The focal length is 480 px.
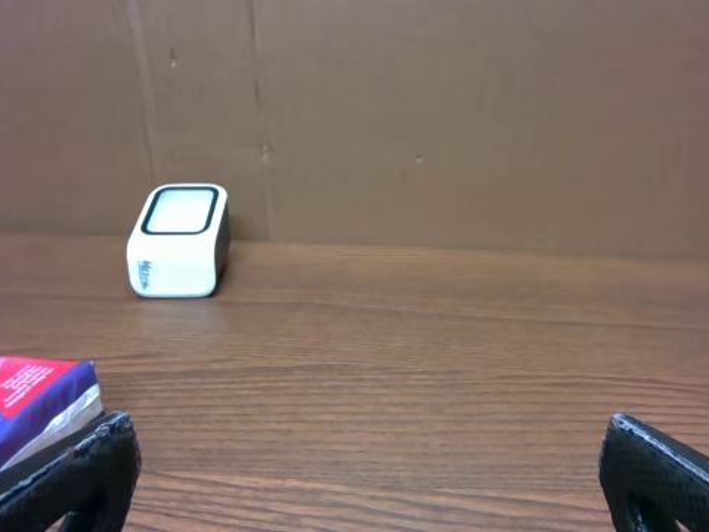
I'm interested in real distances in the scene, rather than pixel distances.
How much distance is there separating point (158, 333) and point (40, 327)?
0.115 metres

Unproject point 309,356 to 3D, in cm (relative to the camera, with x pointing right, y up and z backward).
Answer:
(-3.9, -7.9, -41.9)

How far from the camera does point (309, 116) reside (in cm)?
57.5

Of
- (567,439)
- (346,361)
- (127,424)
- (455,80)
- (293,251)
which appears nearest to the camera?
(127,424)

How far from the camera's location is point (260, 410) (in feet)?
1.174

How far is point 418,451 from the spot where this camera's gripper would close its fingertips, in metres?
0.248

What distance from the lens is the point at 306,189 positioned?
616mm

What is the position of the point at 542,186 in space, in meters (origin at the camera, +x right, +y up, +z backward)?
(0.233, 0.098, -0.585)

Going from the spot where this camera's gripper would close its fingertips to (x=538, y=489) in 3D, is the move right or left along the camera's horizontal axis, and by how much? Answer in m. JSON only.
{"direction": "right", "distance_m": 0.112}

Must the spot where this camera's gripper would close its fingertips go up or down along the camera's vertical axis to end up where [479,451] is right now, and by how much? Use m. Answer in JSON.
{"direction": "down", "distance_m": 0.091}

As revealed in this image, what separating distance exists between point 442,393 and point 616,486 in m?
0.293

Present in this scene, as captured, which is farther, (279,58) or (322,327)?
(279,58)

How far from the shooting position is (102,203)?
0.653 m

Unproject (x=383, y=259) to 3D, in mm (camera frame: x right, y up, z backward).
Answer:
(37, 8, -600)

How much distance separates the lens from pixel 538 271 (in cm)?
57.2

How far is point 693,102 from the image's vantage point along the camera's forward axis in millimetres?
527

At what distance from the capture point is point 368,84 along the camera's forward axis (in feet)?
1.814

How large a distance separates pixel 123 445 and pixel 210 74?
554mm

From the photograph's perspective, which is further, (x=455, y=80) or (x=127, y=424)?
(x=455, y=80)

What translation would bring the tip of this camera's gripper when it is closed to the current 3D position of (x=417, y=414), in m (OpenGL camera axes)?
(0.045, -0.075, -0.259)

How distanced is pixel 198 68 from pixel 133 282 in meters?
0.261

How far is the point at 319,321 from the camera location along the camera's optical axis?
0.469 m

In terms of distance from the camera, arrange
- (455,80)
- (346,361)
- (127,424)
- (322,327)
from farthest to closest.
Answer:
(455,80)
(322,327)
(346,361)
(127,424)

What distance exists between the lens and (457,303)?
1.642ft

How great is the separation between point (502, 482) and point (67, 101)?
0.637m

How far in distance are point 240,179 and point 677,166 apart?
0.536m

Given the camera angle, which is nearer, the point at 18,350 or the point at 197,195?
the point at 18,350
